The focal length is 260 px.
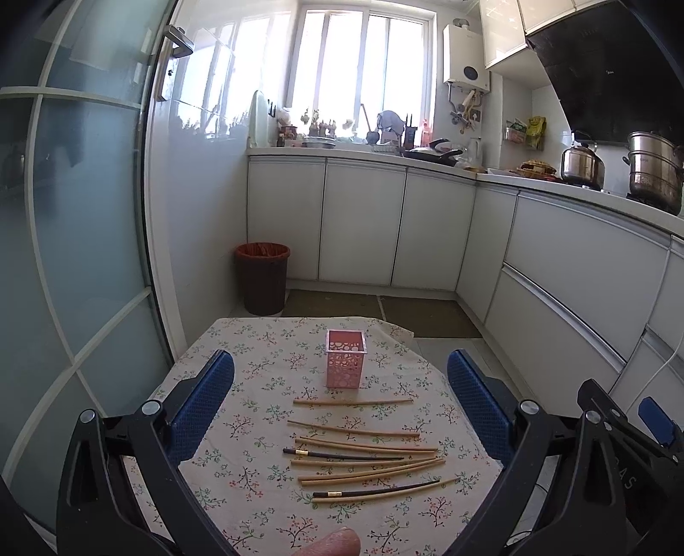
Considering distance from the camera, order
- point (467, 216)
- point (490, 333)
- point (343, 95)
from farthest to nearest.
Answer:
point (343, 95) > point (467, 216) > point (490, 333)

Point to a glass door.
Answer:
[77, 214]

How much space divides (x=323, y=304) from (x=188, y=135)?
3.351 ft

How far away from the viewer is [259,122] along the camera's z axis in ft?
3.819

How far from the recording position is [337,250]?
1.383 metres

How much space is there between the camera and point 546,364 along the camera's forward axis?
2.147ft

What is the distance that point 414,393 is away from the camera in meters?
0.509

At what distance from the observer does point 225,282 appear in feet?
3.677

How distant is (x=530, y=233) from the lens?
807 mm

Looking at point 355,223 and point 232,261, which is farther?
point 355,223

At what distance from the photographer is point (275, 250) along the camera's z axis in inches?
51.21

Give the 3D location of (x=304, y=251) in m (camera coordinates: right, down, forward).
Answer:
(-0.201, -0.149, 1.386)

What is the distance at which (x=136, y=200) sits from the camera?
0.371 meters

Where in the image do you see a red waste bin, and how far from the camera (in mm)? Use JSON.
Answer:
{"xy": [261, 278], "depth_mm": 1133}

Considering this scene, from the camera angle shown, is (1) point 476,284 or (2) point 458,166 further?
(2) point 458,166

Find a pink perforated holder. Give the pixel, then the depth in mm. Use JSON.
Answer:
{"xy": [346, 364], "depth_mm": 487}

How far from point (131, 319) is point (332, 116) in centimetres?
184.0

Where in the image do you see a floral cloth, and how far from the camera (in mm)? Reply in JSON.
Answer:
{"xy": [257, 428], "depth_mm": 395}

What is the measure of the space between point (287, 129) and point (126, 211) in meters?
1.545

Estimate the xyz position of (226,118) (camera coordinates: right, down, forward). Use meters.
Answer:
(-0.467, -0.651, 0.844)

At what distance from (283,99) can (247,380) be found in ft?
6.180
